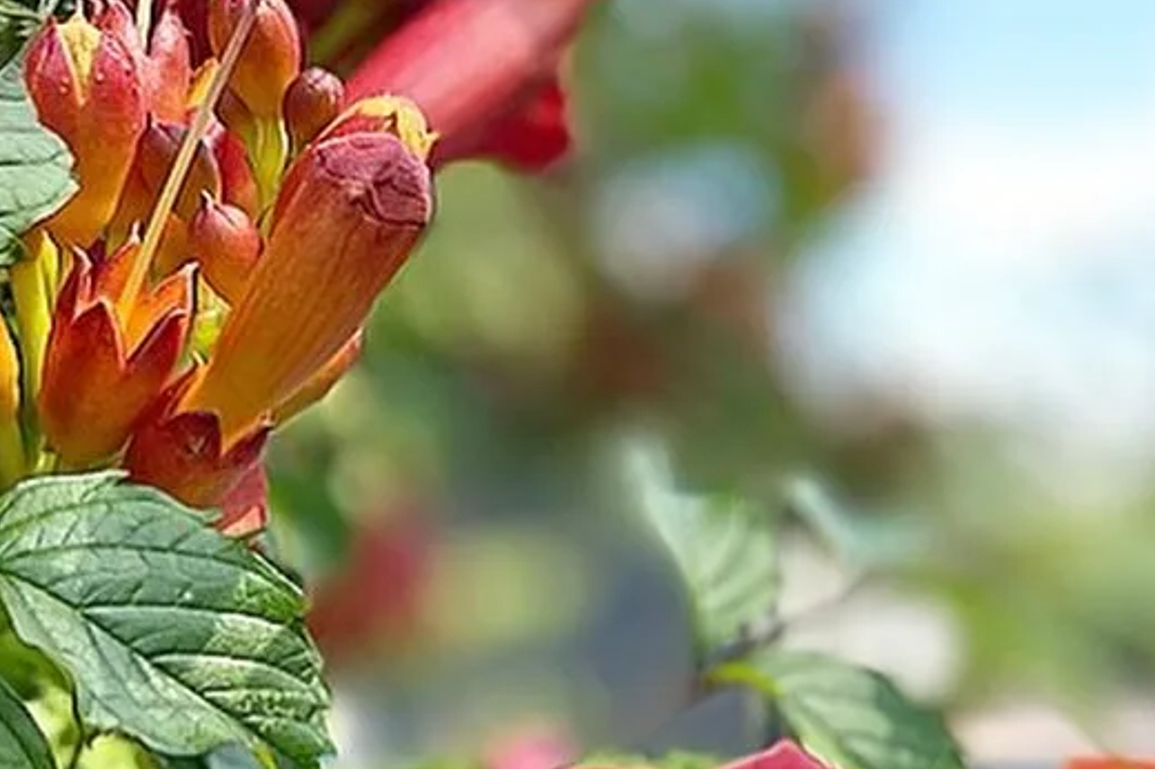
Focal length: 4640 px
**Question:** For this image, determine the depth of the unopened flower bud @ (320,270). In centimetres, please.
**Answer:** roughly 42.5 cm

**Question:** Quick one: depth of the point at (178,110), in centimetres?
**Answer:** roughly 43.7 cm

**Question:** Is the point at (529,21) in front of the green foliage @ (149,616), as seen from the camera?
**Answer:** no

